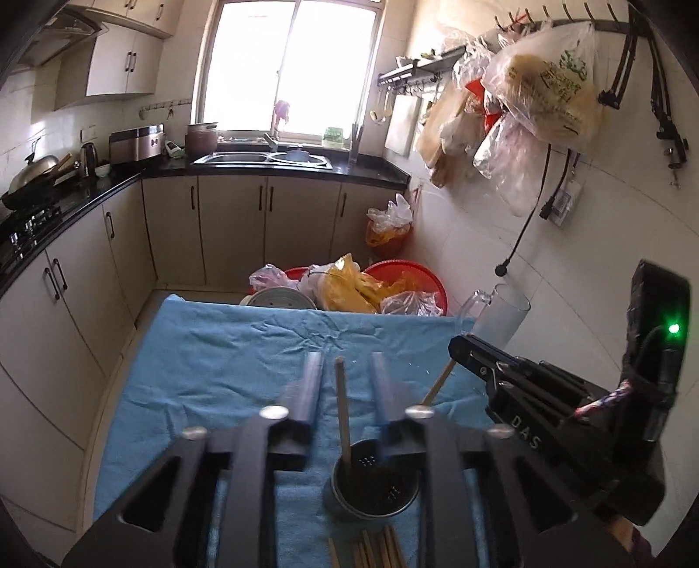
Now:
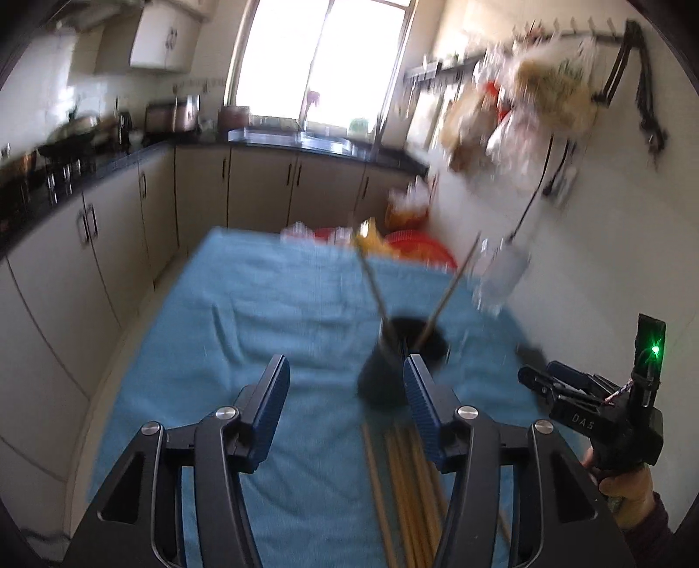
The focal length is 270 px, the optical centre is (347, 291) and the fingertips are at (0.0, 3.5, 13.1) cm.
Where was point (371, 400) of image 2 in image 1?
[336, 516]
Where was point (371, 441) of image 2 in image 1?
[339, 557]
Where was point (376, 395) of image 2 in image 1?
[340, 516]
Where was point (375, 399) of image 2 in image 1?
[340, 517]
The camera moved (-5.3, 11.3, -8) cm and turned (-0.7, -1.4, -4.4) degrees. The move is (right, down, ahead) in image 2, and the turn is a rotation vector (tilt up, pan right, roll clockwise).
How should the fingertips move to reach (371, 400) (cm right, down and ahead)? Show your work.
In image 1: (336, 516)
Lens distortion: too large to triangulate
Depth by eye: about 30.5 cm
Right of the camera: about 2.9 cm
Down from the camera: about 13.1 cm
Offset = (right, down, depth) - fingertips = (2.9, 13.1, 30.5) - (0.0, 3.5, 13.1) = (2.9, 9.6, 17.4) cm
Between the fingers? no
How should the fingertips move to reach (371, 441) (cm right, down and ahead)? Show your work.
In image 1: (339, 557)
Lens distortion: too large to triangulate
Depth by eye: about 27.4 cm
Right of the camera: about 2.8 cm
Down from the camera: about 17.2 cm
Offset = (right, down, depth) - fingertips = (2.8, 17.2, 27.4) - (0.0, 3.5, 13.1) = (2.8, 13.7, 14.3) cm
Between the fingers? no
